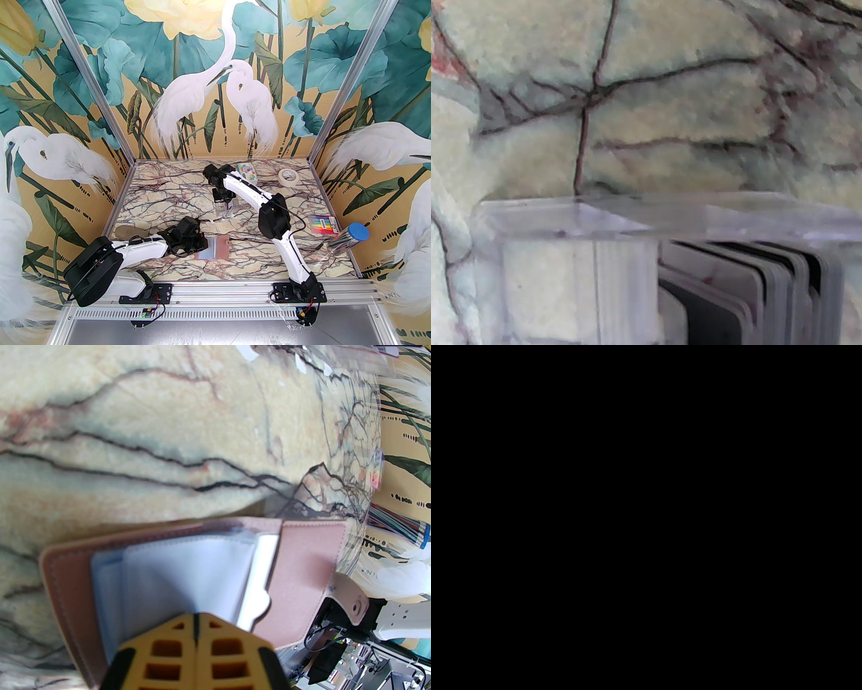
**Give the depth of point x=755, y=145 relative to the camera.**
~0.16 metres

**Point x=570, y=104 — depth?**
~0.15 metres

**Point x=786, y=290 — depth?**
~0.09 metres

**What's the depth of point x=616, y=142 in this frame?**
~0.15 metres

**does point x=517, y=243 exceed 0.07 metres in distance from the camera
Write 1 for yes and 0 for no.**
1

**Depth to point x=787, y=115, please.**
~0.16 metres

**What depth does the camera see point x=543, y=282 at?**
~0.15 metres

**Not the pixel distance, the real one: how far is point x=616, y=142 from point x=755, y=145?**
~0.04 metres

